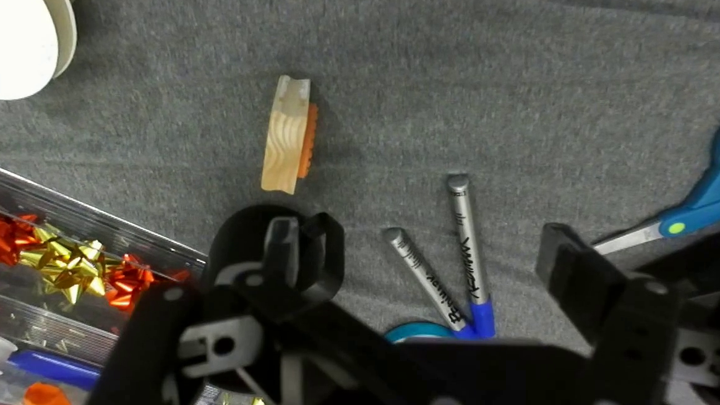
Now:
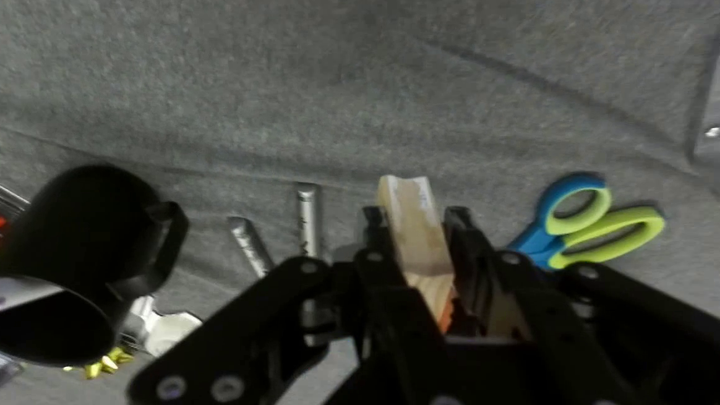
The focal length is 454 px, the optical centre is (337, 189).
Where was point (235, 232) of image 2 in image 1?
[393, 242]
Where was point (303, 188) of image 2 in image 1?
[455, 183]
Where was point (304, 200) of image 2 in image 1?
[459, 194]
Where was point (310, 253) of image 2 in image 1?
[472, 249]
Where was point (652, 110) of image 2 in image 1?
out of view
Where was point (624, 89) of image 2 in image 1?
out of view
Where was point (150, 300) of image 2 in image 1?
hidden
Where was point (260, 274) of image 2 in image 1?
[423, 281]
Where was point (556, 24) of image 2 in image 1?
out of view
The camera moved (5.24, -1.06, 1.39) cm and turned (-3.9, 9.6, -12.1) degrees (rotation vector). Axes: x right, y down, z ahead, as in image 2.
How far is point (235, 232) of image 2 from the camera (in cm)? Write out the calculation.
Same point in image 1: (393, 242)
Lens distortion: small
Without the rotation = (393, 242) rotated by (3.9, -9.6, 12.1) degrees = (308, 213)
Shift in x = 308 - 235 = 73 px
Pixels from centre = 308 - 337 = -29 px
Depth = (focal length · move right - pixels from centre · move ahead) / shift = (454 · 5.24 - (-29) · 1.39) / 73 = (2378.96 - (-40.31)) / 73 = 2419.27 / 73 = 33.1 cm
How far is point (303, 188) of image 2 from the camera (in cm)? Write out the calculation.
Same point in image 1: (455, 183)
Lens distortion: small
Without the rotation = (455, 183) rotated by (3.9, -9.6, 12.1) degrees = (379, 169)
Shift in x = 379 - 303 = 76 px
Pixels from centre = 379 - 337 = 42 px
Depth = (focal length · move right - pixels from centre · move ahead) / shift = (454 · 5.24 - 42 · 1.39) / 76 = (2378.96 - 58.38) / 76 = 2320.58 / 76 = 30.5 cm
